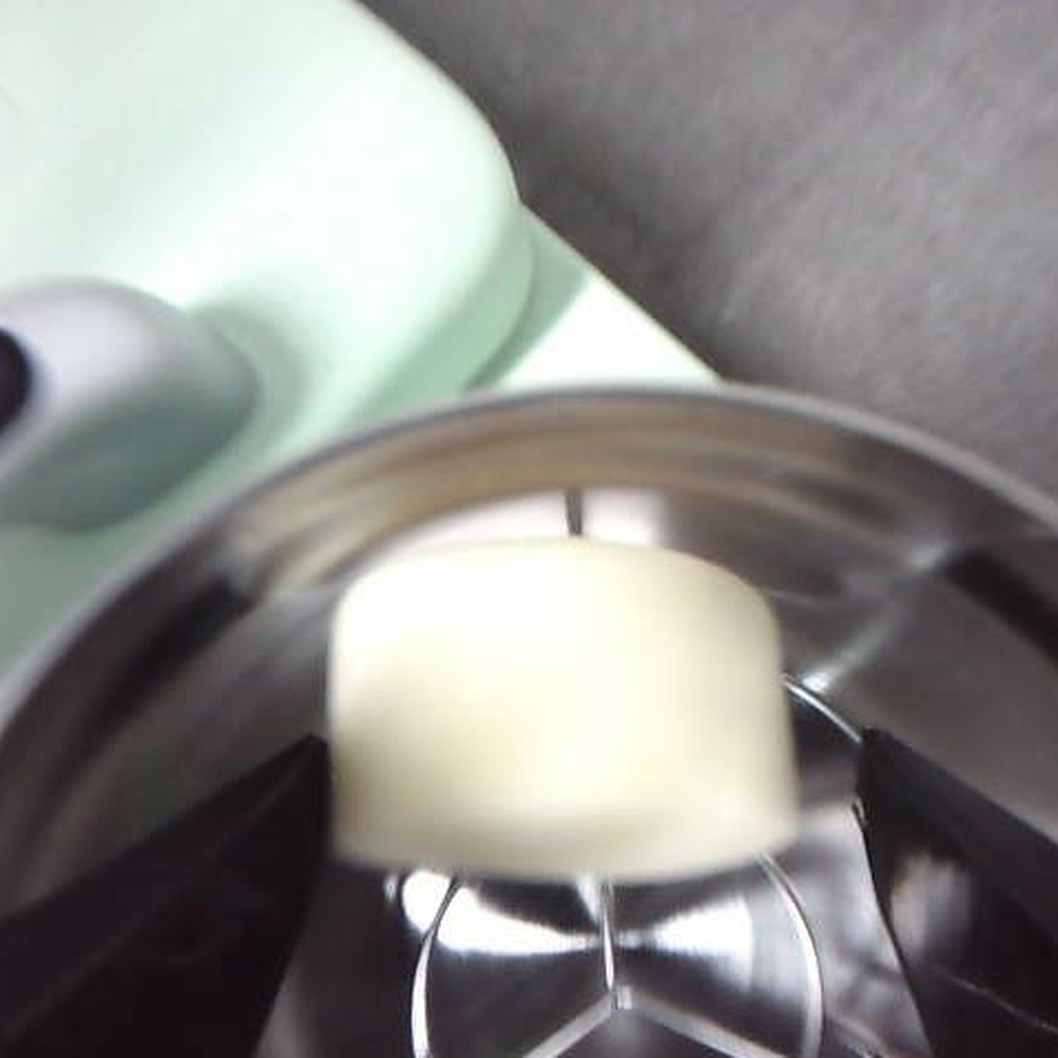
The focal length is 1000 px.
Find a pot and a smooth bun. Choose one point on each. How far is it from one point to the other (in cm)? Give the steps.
Pot: pixel (753, 432), depth ~ 10.8 cm
Smooth bun: pixel (556, 698), depth ~ 10.8 cm
Offset in the image plane ~ 3.6 cm
Depth offset = 10.8 - 10.8 = 0.0 cm
Distance = sqrt(offset in the image plane**2 + depth offset**2) = sqrt(3.6**2 + 0.0**2) = 3.6 cm
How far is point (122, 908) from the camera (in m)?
0.082
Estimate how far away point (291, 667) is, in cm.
12.2
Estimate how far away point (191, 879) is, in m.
0.088
